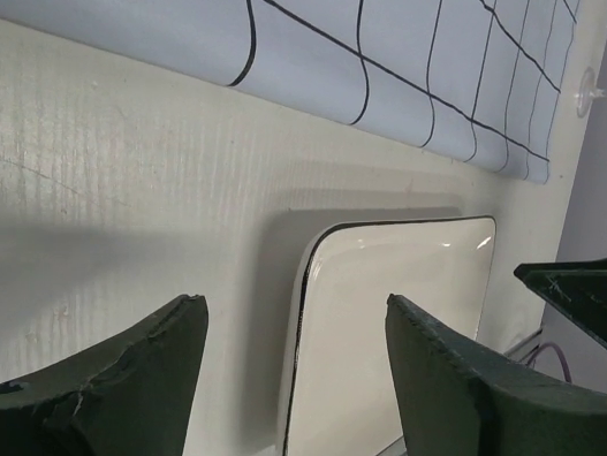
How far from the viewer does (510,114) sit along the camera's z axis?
0.440 m

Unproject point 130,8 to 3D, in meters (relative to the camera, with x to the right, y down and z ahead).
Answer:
(-0.054, -0.068, 0.141)

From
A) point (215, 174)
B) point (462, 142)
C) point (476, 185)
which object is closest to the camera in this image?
point (215, 174)

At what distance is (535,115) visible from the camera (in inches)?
19.73

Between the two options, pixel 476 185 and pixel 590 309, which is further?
pixel 476 185

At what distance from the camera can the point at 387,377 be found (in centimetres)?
32.0

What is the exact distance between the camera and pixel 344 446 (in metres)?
0.286

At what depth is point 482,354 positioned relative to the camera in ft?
0.302

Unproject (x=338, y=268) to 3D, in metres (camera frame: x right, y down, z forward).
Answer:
(0.018, 0.022, 0.244)

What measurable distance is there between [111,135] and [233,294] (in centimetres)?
8.9

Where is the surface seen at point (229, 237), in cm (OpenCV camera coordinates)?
(-3.3, 0.4, 19.9)

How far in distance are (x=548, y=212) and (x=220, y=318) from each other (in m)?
0.584

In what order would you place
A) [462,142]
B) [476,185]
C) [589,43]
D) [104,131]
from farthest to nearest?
[589,43] → [476,185] → [462,142] → [104,131]

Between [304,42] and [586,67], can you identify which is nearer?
[304,42]

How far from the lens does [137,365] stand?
3.36 inches

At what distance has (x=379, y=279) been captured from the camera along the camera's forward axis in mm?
281

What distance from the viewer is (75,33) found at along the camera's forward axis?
132 mm

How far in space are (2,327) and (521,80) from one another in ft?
1.525

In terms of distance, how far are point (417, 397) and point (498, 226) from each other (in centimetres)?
41.5

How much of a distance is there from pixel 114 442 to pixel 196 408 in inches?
5.21

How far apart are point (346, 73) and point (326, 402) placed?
184mm

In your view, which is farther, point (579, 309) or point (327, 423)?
point (579, 309)

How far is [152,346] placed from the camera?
0.312 feet
